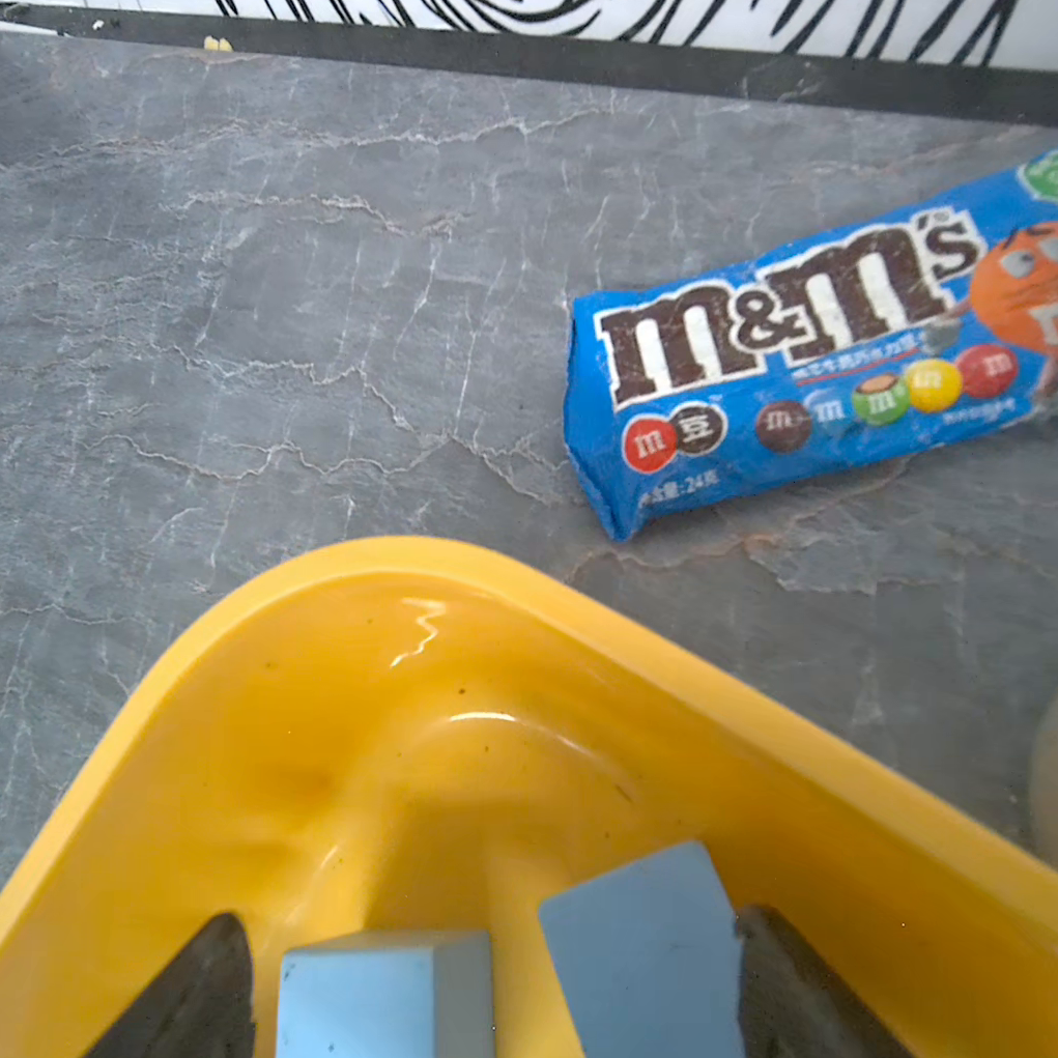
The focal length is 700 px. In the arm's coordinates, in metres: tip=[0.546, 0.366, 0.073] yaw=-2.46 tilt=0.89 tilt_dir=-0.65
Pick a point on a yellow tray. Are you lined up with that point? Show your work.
Yellow tray: pixel (378, 562)
Spot straight below the gripper: (531, 929)
Error right in the picture ≈ -0.014 m
Error up in the picture ≈ 0.049 m
Picture right, in the arm's axes = (cos(yaw), sin(yaw)) = (cos(-2.46), sin(-2.46)) = (-0.777, -0.630)
Picture up, in the arm's axes = (-sin(yaw), cos(yaw)) = (0.630, -0.777)
Move = error right * picture right + error up * picture up = -0.014 * (-0.777, -0.630) + 0.049 * (0.630, -0.777) = (0.042, -0.029) m
Goal = tip + move = (0.546, 0.366) + (0.042, -0.029) = (0.588, 0.337) m
Distance to move = sqrt(0.042^2 + (-0.029)^2) = 0.051 m
Lined up (within 0.02 m)? 0.051 >= 0.02, so no
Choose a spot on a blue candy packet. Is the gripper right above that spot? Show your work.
Blue candy packet: pixel (918, 327)
Spot straight below the gripper: (531, 929)
Error right in the picture ≈ 0.083 m
Error up in the picture ≈ 0.108 m
Picture right, in the arm's axes = (cos(yaw), sin(yaw)) = (cos(-2.46), sin(-2.46)) = (-0.777, -0.630)
Picture up, in the arm's axes = (-sin(yaw), cos(yaw)) = (0.630, -0.777)
Move = error right * picture right + error up * picture up = 0.083 * (-0.777, -0.630) + 0.108 * (0.630, -0.777) = (0.004, -0.136) m
Goal = tip + move = (0.546, 0.366) + (0.004, -0.136) = (0.550, 0.230) m
Distance to move = sqrt(0.004^2 + (-0.136)^2) = 0.136 m
Lined up (within 0.02 m)? 0.136 >= 0.02, so no
